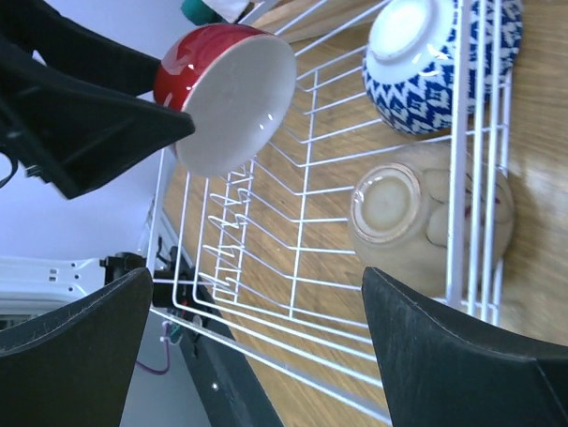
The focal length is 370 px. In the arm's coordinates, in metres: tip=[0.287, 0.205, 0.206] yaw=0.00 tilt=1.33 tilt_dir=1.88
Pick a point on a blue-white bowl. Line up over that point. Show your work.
Blue-white bowl: at (411, 52)
Where the gripper would land: (472, 303)
Error right in the picture ≈ 0.023 m (measured parallel to the ground, though from here the point appears left of the landing spot)
Error up in the picture ≈ 0.160 m
Picture right, in the arm's axes = (cos(yaw), sin(yaw)) = (cos(0.00), sin(0.00)) = (1.000, 0.000)
Picture up, in the arm's axes = (-sin(yaw), cos(yaw)) = (0.000, 1.000)
Move = error right * picture right + error up * picture up = 0.023 * (1.000, 0.000) + 0.160 * (0.000, 1.000) = (0.023, 0.160) m
Target = tip + move = (0.287, 0.205) + (0.023, 0.160) = (0.310, 0.365) m
Length of the move = sqrt(0.023^2 + 0.160^2) = 0.162 m
Lined up before the move (within 0.02 m)? 0.162 >= 0.02, so no
